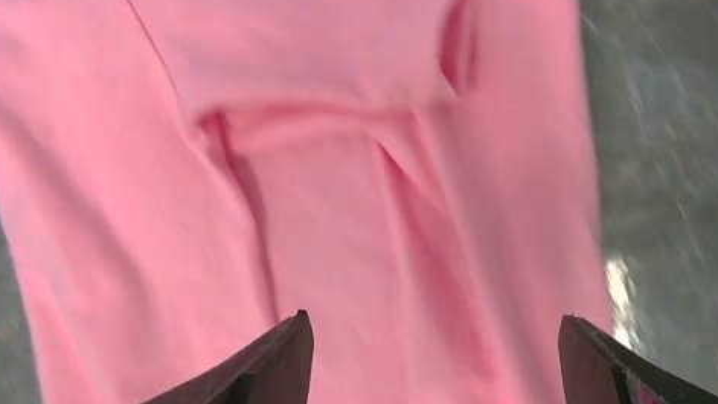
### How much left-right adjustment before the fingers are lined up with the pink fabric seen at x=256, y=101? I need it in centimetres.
left: 6.5 centimeters

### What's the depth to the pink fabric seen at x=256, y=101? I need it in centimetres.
~21.7 centimeters

